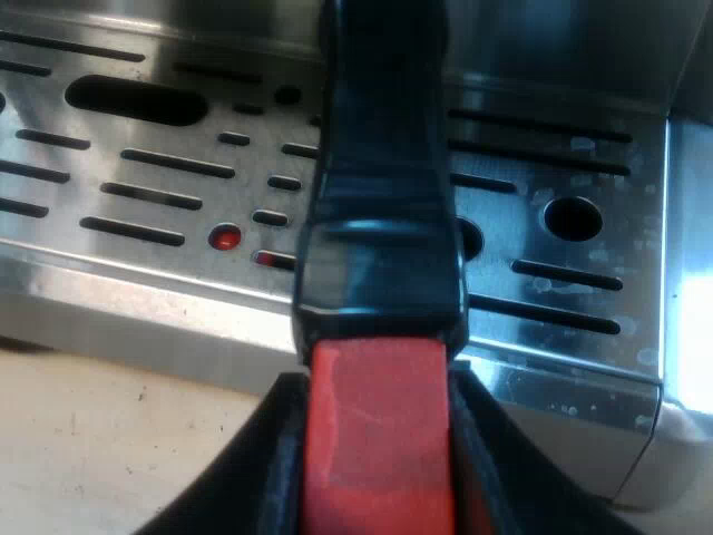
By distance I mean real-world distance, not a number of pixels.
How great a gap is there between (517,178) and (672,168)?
53 millimetres

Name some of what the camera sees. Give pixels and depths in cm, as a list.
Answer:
- handle [379,167]: 12.3 cm
- drip tray [167,167]: 24.5 cm

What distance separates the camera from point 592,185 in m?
0.23

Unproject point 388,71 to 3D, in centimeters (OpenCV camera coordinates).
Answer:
(0.4, -4.3, 14.0)

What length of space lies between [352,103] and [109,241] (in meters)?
0.13

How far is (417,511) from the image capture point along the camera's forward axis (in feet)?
0.30

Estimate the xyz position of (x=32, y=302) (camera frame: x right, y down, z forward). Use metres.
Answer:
(-0.109, 0.008, 0.225)

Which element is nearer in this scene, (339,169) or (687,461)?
(339,169)

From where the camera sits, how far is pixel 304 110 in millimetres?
259

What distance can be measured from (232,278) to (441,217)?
11.8 cm

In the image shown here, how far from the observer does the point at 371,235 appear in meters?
0.11

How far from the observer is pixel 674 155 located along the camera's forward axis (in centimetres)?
24.2

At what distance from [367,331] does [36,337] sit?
0.582 feet

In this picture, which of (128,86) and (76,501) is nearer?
(76,501)

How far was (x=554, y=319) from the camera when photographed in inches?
8.17

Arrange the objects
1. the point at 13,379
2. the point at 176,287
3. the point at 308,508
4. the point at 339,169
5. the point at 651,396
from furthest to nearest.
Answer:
the point at 13,379, the point at 176,287, the point at 651,396, the point at 339,169, the point at 308,508

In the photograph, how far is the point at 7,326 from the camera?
0.24 meters

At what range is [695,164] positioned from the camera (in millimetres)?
240
